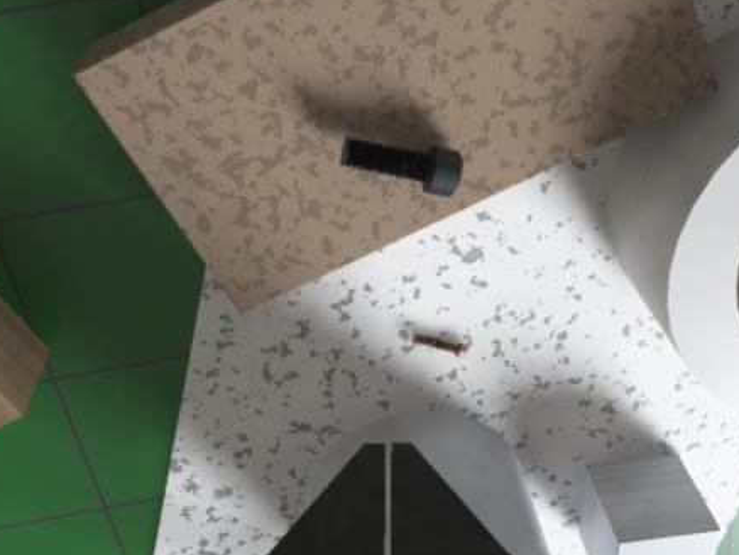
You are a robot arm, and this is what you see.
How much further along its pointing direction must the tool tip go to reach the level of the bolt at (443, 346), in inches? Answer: 5.5 in
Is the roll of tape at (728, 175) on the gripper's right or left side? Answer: right
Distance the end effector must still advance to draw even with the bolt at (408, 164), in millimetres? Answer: 77 mm
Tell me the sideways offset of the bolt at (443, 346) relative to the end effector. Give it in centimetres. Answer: 1.8 cm to the right
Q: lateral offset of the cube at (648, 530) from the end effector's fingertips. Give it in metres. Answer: 0.089 m to the right
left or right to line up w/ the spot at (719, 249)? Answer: right
